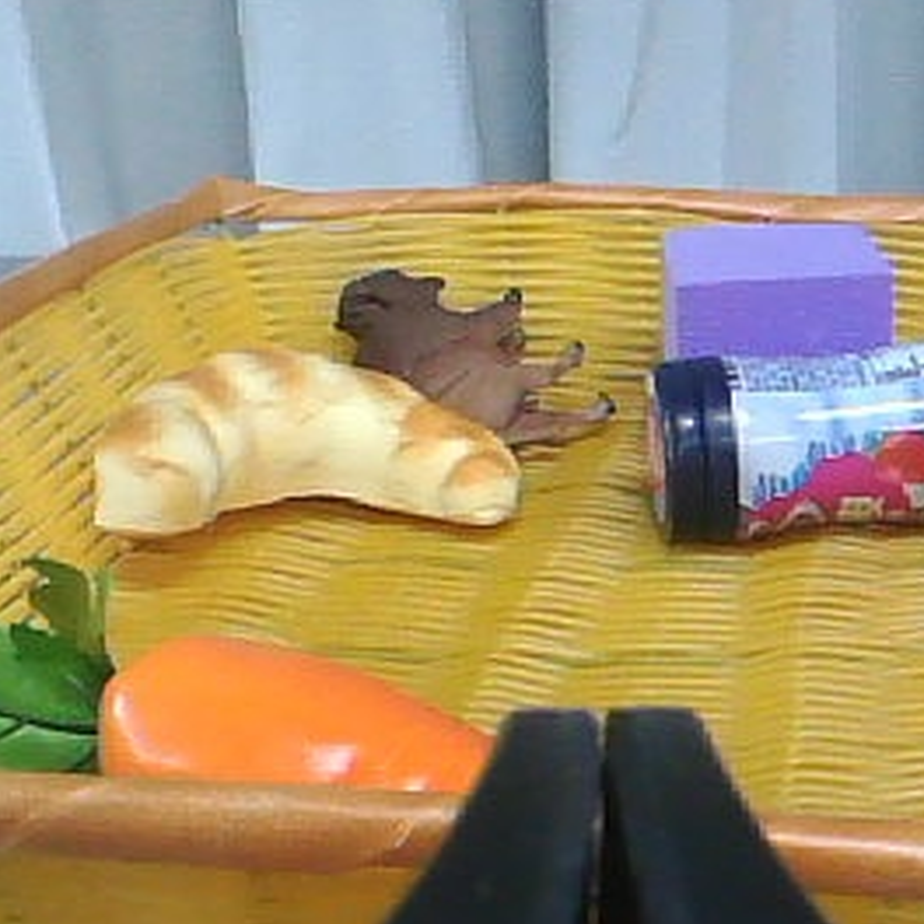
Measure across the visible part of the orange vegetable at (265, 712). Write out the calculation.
True span ≈ 6.3 cm
Edges: (103, 703), (470, 724)
Span in pixels = sqrt((470 - 103)^2 + (724 - 703)^2) = 368 px
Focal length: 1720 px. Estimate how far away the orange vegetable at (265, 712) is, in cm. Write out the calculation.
Distance = focal length * true span / span in pixels = 1720 * 6.3 / 368 = 29.4 cm
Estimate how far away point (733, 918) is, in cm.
8.5
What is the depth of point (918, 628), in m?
0.39
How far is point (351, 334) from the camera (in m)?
0.52
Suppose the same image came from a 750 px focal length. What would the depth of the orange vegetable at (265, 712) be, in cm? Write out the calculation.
Distance = focal length * true span / span in pixels = 750 * 6.3 / 368 = 12.8 cm
